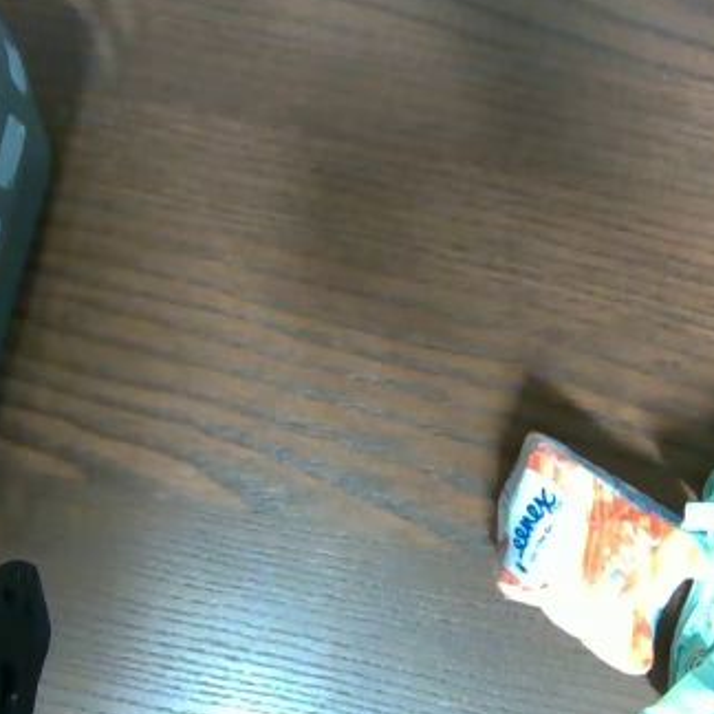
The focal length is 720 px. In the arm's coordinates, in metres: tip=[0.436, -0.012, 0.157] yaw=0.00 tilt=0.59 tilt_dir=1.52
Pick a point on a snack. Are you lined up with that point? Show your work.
Snack: pixel (598, 552)
Where the gripper would land: (367, 502)
Offset right in the picture ≈ 0.069 m
Offset up in the picture ≈ -0.011 m
Picture right, in the arm's axes = (cos(yaw), sin(yaw)) = (cos(0.00), sin(0.00)) = (1.000, 0.000)
Picture up, in the arm's axes = (-sin(yaw), cos(yaw)) = (0.000, 1.000)
Move = offset right · picture right + offset up · picture up = 0.069 · (1.000, 0.000) + (-0.011) · (0.000, 1.000) = (0.069, -0.011) m
Target = tip + move = (0.436, -0.012) + (0.069, -0.011) = (0.505, -0.023) m
Distance to move = √(0.069² + (-0.011)²) = 0.070 m
Lined up (within 0.02 m)? 0.070 ≥ 0.02, so no
